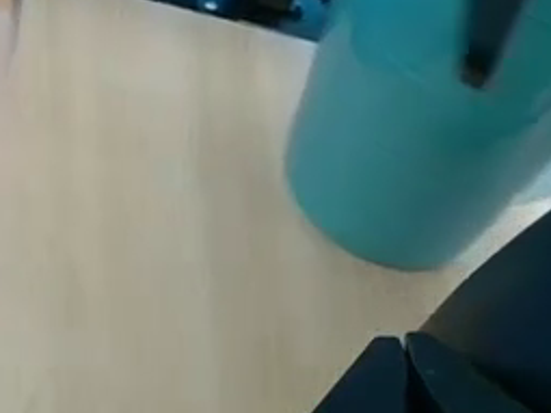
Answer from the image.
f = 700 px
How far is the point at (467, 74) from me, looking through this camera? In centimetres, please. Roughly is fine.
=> 9 centimetres
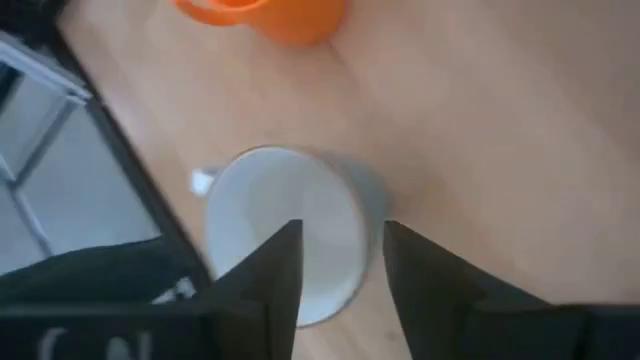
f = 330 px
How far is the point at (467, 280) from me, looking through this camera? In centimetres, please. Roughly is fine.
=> 6 centimetres
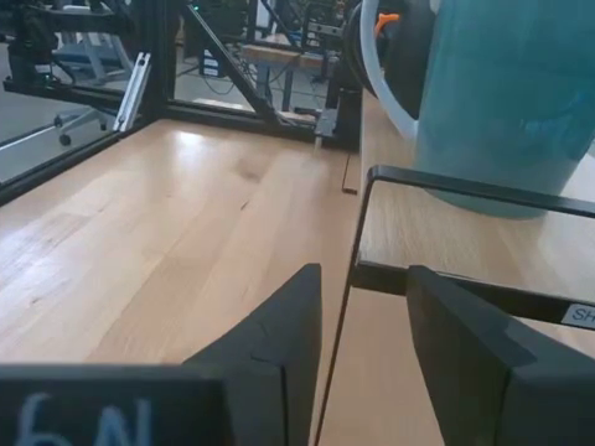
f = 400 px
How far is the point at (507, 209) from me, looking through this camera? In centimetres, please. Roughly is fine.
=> 18 centimetres
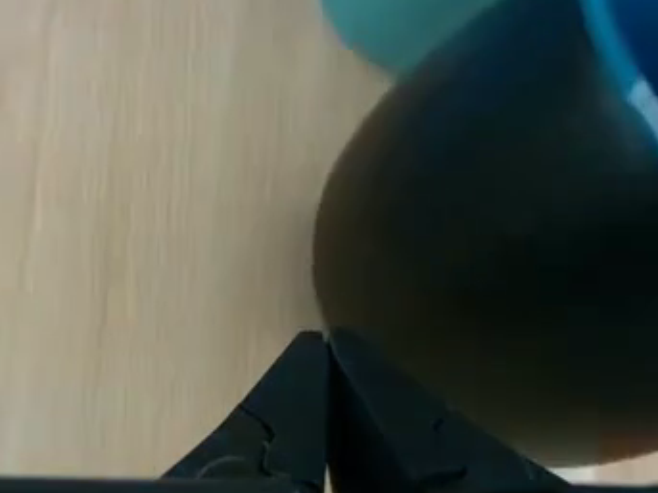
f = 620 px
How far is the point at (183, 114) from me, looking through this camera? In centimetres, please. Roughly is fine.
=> 19 centimetres
